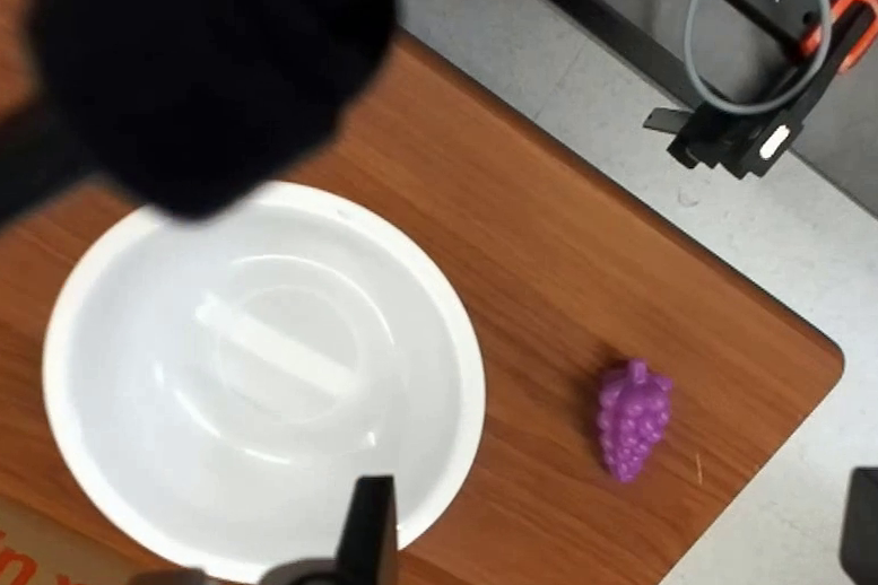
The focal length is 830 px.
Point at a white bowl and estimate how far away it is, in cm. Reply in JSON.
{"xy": [261, 350], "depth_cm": 46.2}
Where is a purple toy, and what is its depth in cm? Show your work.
Position in the image: (633, 418)
Endpoints: (599, 416), (665, 424)
Apparent size = sqrt((665 - 599)^2 + (424 - 416)^2) = 66 px
Real size ≈ 3.6 cm
Distance = focal length * real size / apparent size = 830 * 3.6 / 66 = 45.3 cm
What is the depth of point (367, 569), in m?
0.124
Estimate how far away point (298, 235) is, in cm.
42.0
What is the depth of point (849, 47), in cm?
44.2
